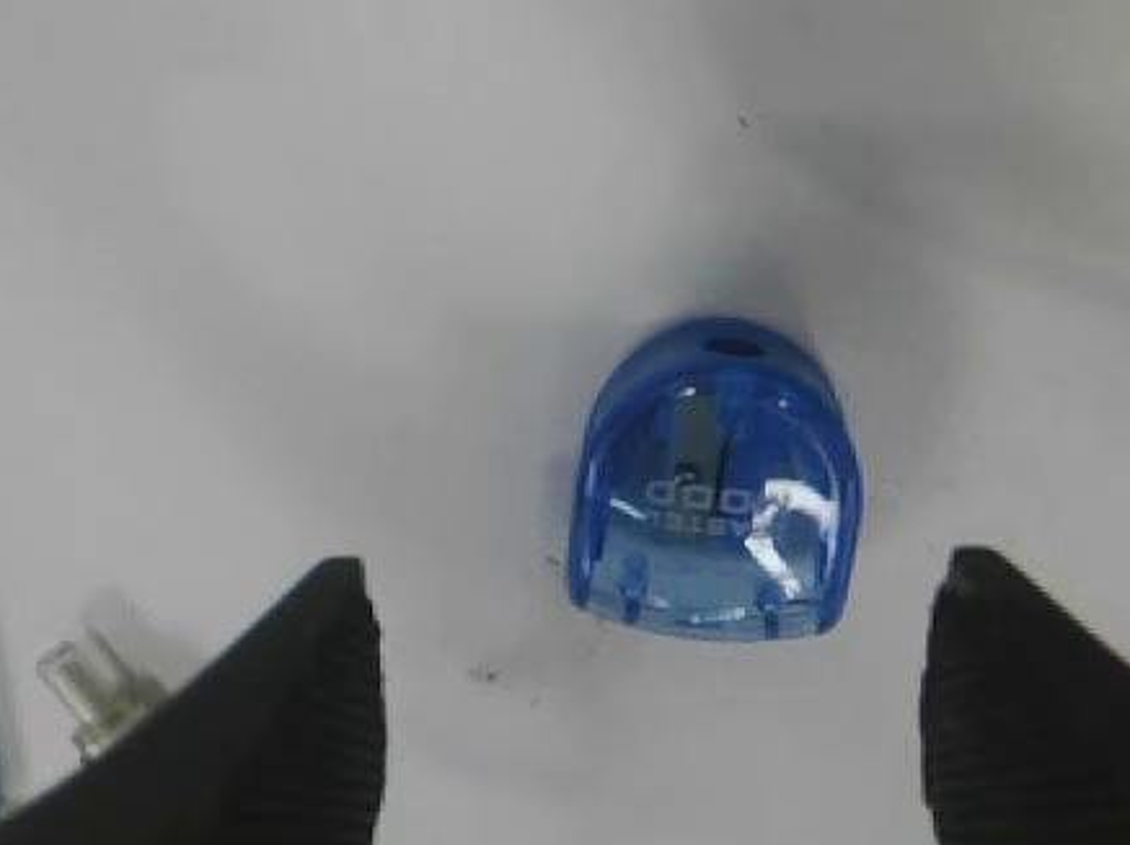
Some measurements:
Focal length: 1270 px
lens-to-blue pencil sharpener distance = 6.2 in
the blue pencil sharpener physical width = 1.4 in
